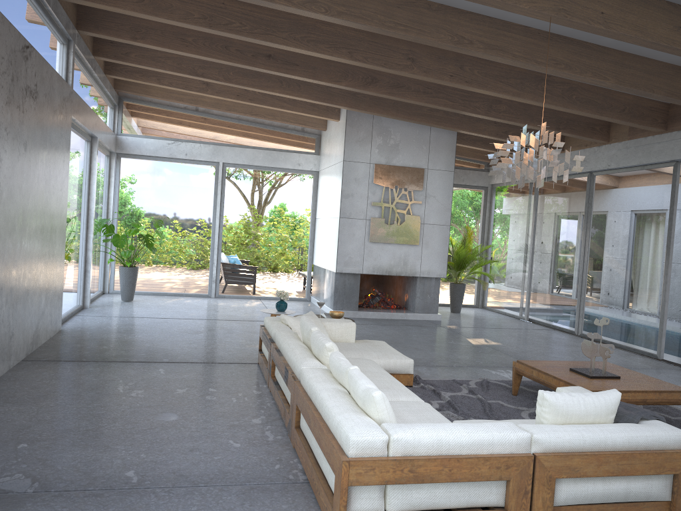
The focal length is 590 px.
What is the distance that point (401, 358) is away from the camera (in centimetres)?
570

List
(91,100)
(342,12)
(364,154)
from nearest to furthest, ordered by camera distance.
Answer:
(342,12) → (91,100) → (364,154)

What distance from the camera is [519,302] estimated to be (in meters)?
11.6

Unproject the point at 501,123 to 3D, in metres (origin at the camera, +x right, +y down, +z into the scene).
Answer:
(2.74, -2.25, 10.03)

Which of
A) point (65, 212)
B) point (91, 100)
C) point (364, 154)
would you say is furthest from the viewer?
point (364, 154)

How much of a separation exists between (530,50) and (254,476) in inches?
200

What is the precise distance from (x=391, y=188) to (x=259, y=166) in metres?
3.02

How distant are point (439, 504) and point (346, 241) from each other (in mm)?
7444

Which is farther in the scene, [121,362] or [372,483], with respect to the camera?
[121,362]

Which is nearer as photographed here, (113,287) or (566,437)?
(566,437)

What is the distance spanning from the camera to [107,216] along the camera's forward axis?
36.7 ft

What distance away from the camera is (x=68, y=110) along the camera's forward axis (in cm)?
715

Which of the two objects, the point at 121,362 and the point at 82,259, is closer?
the point at 121,362

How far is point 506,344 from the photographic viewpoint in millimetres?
8566

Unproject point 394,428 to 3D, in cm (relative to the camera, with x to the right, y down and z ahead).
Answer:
(26, 84, 286)

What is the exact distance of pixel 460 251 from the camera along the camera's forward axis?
1186 cm

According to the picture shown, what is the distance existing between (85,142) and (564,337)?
8152mm

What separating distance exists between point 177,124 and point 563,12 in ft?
26.9

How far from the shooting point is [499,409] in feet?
16.9

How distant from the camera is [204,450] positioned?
3.79 m

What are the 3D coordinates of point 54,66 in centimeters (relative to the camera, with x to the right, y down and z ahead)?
(-327, -216, 674)

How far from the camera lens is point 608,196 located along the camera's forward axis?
30.7 feet

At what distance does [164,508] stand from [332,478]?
2.87 feet
